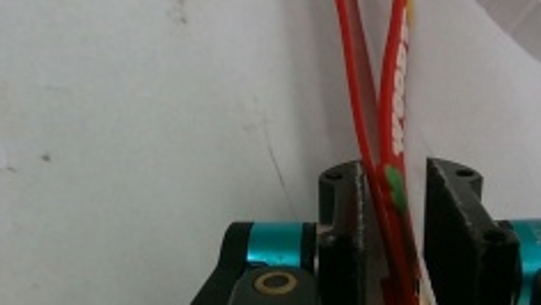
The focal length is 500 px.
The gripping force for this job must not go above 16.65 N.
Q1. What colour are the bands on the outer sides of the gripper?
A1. The bands are a shiny teal blue.

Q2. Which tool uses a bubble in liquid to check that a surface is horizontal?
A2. A spirit level

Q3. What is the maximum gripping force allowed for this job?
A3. The maximum gripping force allowed is 16.65 N.

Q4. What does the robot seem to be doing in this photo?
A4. Grasping a long red object

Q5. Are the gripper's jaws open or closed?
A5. Open, with a gap between them

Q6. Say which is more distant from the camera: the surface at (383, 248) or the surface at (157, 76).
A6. The surface at (157, 76).

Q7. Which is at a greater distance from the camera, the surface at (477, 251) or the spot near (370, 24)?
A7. The spot near (370, 24).

